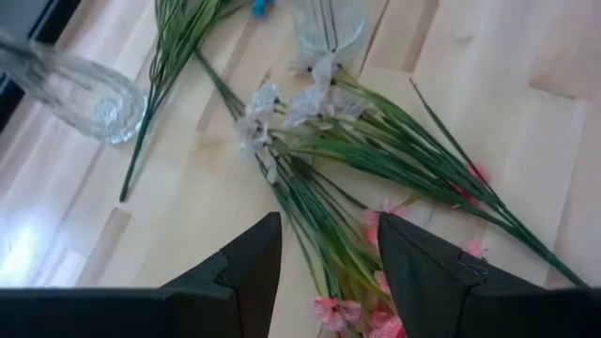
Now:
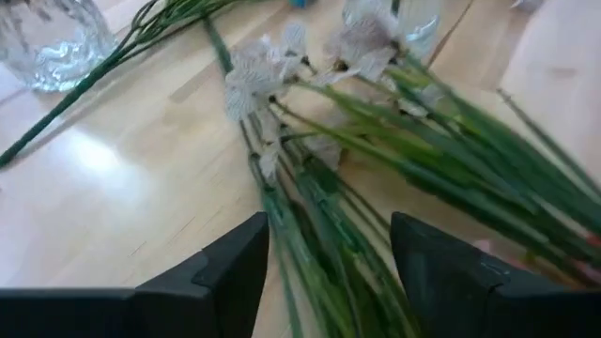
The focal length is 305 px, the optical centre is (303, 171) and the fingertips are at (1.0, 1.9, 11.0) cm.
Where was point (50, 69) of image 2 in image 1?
[113, 128]
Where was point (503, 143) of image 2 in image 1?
[408, 126]
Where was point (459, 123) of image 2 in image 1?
[381, 115]
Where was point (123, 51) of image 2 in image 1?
[152, 102]
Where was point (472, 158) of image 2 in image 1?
[387, 146]
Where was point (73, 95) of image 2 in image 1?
[138, 143]
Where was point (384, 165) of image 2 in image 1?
[337, 161]
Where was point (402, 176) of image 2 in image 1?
[347, 165]
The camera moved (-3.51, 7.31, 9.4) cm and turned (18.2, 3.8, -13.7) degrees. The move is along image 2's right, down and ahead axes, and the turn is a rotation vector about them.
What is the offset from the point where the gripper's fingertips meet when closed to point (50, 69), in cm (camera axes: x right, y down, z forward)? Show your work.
Same point in image 1: (113, 128)
Lens distortion: small
Corrected for the turn = (113, 128) rotated by (-18.2, -3.8, 13.7) degrees = (92, 177)
Shift in y = 177 − 69 = 108 px
Pixels from centre = 177 − 171 = 6 px
Depth = (focal length × move down − pixels from centre × move ahead) / shift = (305 × 7.31 − 6 × 9.4) / 108 = (2229.55 − 56.4) / 108 = 2173.15 / 108 = 20.1 cm
Right of the camera ≈ -16.9 cm
Down from the camera ≈ -6.9 cm
Offset = (right, down, depth) − fingertips = (-16.9, -6.9, 20.1) − (1.0, 1.9, 11.0) = (-17.9, -8.8, 9.1) cm
Would the fingertips close on that exact spot? no
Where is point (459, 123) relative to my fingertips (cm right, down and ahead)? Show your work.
Same point in image 1: (381, 115)
Lens distortion: small
Corrected for the turn = (381, 115) rotated by (-18.2, -3.8, 13.7) degrees = (359, 229)
Shift in y = 229 − 123 = 106 px
Pixels from centre = 229 − 171 = 58 px
Depth = (focal length × move down − pixels from centre × move ahead) / shift = (305 × 7.31 − 58 × 9.4) / 106 = (2229.55 − 545.2) / 106 = 1684.35 / 106 = 15.9 cm
Right of the camera = (x − centre x) × depth / focal length = (459 − 303) × 15.9 / 305 = 8.1 cm
Down from the camera = (y − centre y) × depth / focal length = (123 − 171) × 15.9 / 305 = -2.5 cm
Offset = (right, down, depth) − fingertips = (8.1, -2.5, 15.9) − (1.0, 1.9, 11.0) = (7.1, -4.4, 4.9) cm
Would the fingertips close on that exact spot? no
